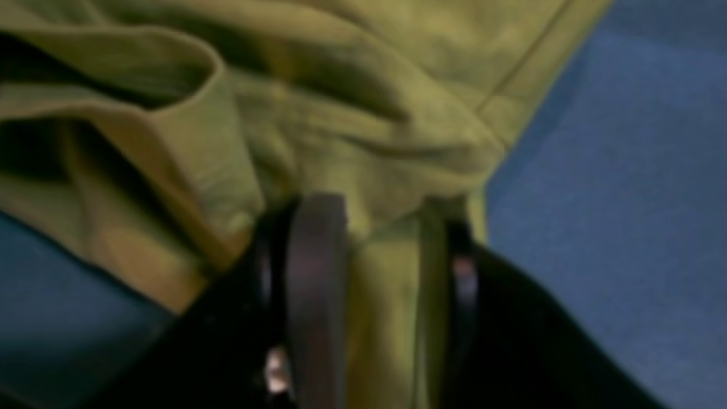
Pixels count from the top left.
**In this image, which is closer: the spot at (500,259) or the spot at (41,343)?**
The spot at (500,259), it seems.

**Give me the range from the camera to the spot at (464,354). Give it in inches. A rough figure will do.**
Roughly 3 in from the viewpoint.

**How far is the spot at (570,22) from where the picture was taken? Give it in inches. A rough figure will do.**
Its depth is about 5 in.

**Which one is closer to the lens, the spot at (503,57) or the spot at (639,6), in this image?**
That's the spot at (503,57).

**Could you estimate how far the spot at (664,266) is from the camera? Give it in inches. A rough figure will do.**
5 in.

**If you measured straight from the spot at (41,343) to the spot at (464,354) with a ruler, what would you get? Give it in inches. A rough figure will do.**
It's about 7 in.

